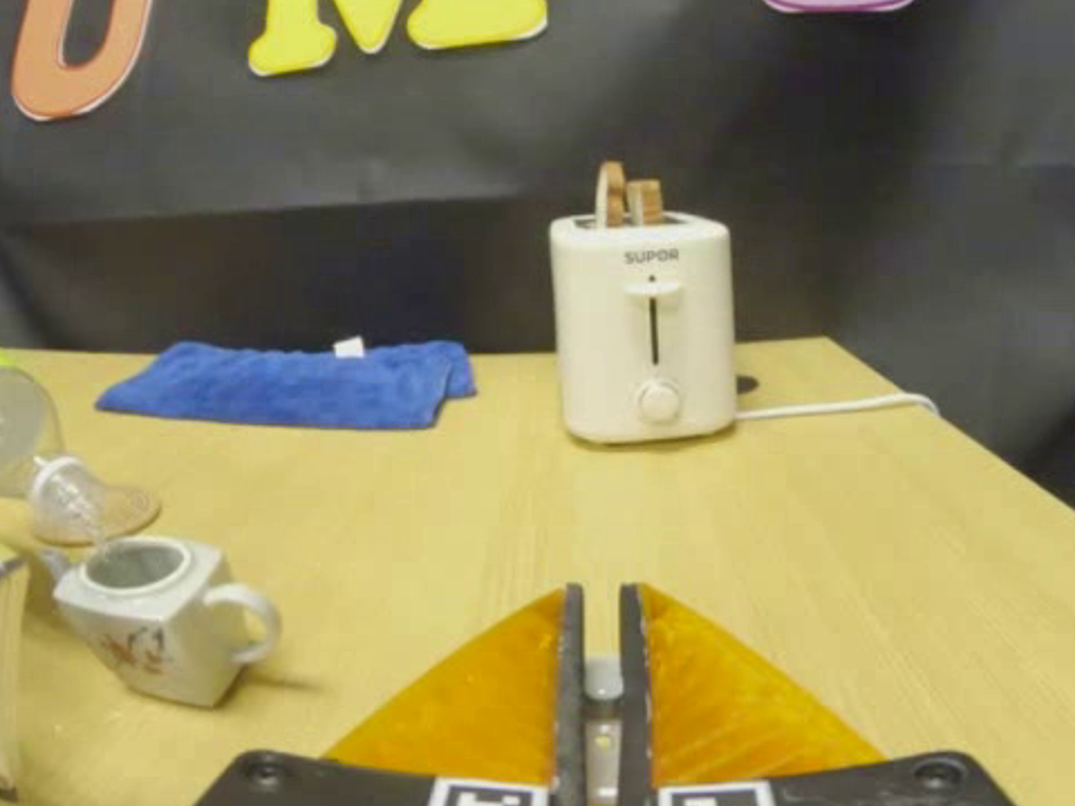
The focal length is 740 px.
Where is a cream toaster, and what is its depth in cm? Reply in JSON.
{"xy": [643, 325], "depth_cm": 49.9}
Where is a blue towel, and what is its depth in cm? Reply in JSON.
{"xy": [290, 381], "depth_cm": 66.1}
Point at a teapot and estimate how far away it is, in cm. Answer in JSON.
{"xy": [160, 612], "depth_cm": 19.9}
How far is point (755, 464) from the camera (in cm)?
47.4
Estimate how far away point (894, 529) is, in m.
0.358
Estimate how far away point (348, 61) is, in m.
0.755
